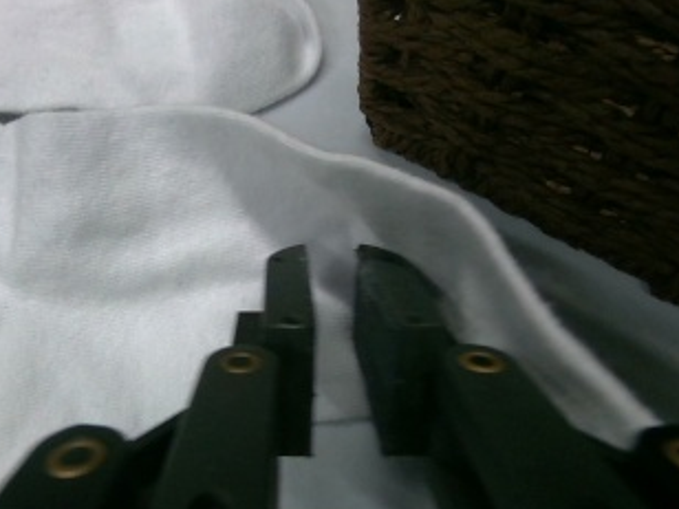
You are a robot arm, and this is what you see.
(1) Pick the nearer of the point at (x=464, y=373) and the point at (x=155, y=364).
Solution: The point at (x=464, y=373) is closer to the camera.
(2) Pick the nearer of the point at (x=386, y=157) and the point at (x=351, y=181).
Solution: The point at (x=351, y=181) is closer to the camera.
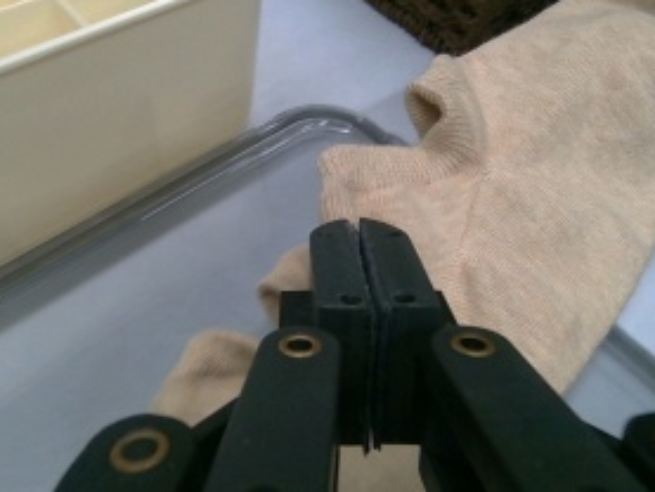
(3) Pick the nearer of the point at (x=76, y=34) and the point at (x=31, y=223).
Solution: The point at (x=76, y=34) is closer to the camera.
(4) Pick the nearer of the point at (x=370, y=318) and the point at (x=223, y=81).
Solution: The point at (x=370, y=318) is closer to the camera.
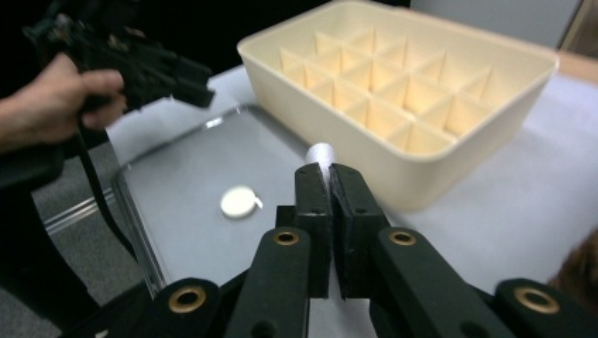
(5) Pick the nearer of the point at (x=23, y=317) and the point at (x=347, y=148).
Solution: The point at (x=347, y=148) is closer to the camera.
(6) Pick the nearer of the point at (x=257, y=58) and the point at (x=323, y=320).
Solution: The point at (x=323, y=320) is closer to the camera.
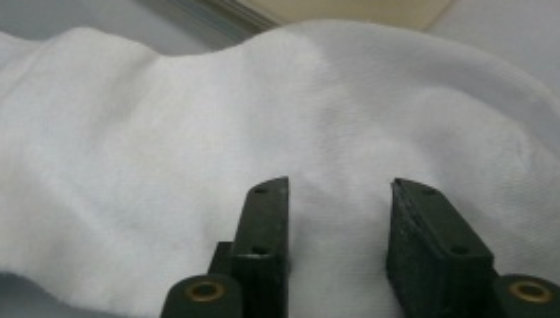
(7) Pick the nearer of the point at (x=308, y=208) and the point at (x=179, y=310).
Solution: The point at (x=179, y=310) is closer to the camera.
(8) Pick the nearer of the point at (x=321, y=151) and the point at (x=444, y=244).
Solution: The point at (x=444, y=244) is closer to the camera.
